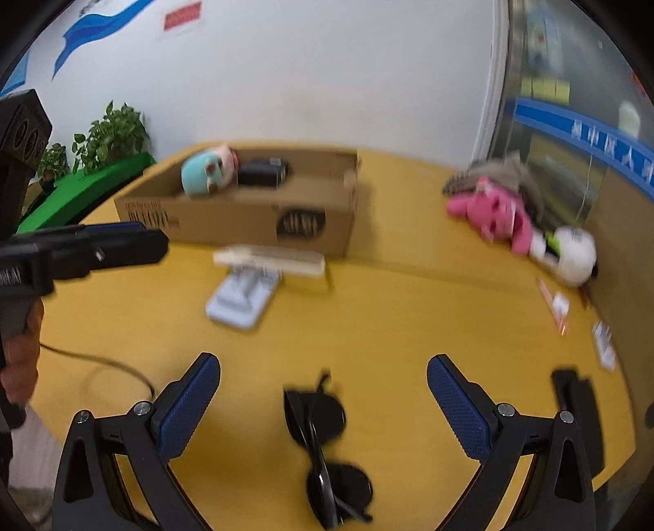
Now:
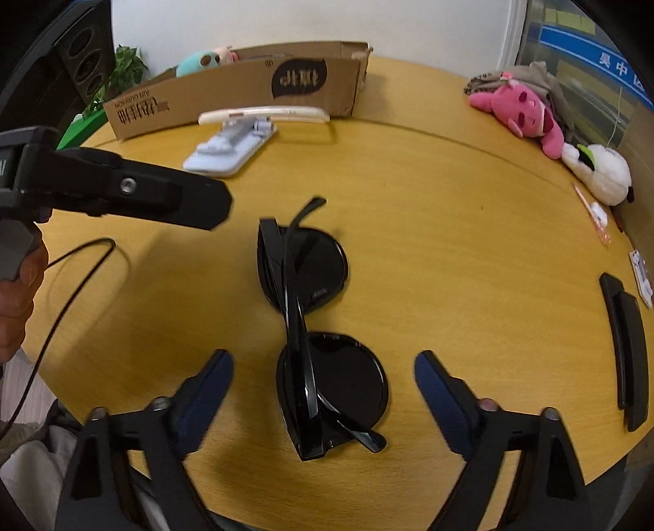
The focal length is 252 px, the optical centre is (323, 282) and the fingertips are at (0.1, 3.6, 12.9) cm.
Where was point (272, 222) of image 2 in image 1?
[294, 392]
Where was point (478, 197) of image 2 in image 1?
[452, 332]
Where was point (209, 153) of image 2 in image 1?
[228, 304]
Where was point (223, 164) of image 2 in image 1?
[241, 318]
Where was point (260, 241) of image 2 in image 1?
[285, 402]
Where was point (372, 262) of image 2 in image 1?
[365, 414]
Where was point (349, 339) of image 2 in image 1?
[349, 464]
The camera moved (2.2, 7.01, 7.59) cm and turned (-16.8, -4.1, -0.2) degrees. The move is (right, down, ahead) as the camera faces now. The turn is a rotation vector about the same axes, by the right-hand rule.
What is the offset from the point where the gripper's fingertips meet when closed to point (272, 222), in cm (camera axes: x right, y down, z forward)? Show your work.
Same point in image 1: (294, 392)
Lens distortion: too large to triangulate
Depth ≈ 15.9 cm
Right of the camera = (x - centre x) × depth / focal length = (272 - 323) × 15.9 / 252 = -3.2 cm
Down from the camera = (y - centre y) × depth / focal length = (222 - 282) × 15.9 / 252 = -3.8 cm
From the fingertips = (right, down, depth) - fingertips = (-3.2, -3.8, 15.9) - (0.1, 3.6, 12.9) = (-3.3, -7.4, 3.0) cm
Between the fingers? no
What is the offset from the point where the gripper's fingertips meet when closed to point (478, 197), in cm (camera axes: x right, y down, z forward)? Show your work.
Same point in image 1: (452, 332)
Lens distortion: too large to triangulate
Depth ≈ 20.4 cm
Right of the camera ≈ 15.2 cm
Down from the camera ≈ -8.4 cm
From the fingertips = (right, down, depth) - fingertips = (15.2, -8.4, 20.4) - (0.1, 3.6, 12.9) = (15.1, -12.0, 7.5) cm
Between the fingers? no
